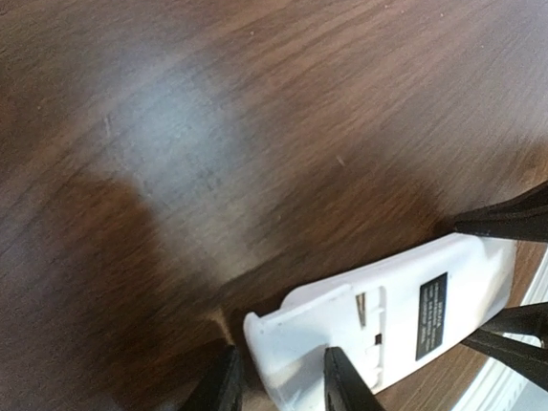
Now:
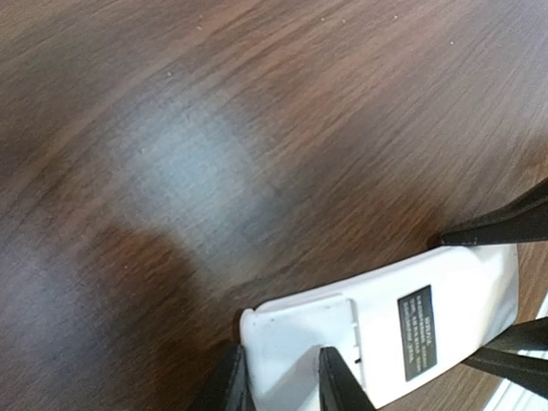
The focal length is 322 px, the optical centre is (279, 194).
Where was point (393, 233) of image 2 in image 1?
[424, 218]
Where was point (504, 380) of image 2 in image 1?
[489, 360]
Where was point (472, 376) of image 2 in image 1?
[467, 354]
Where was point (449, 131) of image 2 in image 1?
[471, 132]
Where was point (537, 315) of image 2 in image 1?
[522, 304]
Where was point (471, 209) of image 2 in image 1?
[482, 203]
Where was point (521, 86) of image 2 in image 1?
[528, 97]
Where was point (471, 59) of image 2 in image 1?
[491, 69]
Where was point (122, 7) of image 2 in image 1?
out of view
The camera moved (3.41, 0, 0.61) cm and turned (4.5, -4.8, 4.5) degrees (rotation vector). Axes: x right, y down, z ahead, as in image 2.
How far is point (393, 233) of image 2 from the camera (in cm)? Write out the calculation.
Same point in image 1: (424, 218)
Lens distortion: too large to triangulate
Depth ~ 13.0 cm
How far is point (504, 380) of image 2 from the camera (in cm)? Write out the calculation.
Same point in image 1: (489, 360)
Lens distortion: too large to triangulate
Depth ~ 15.5 cm
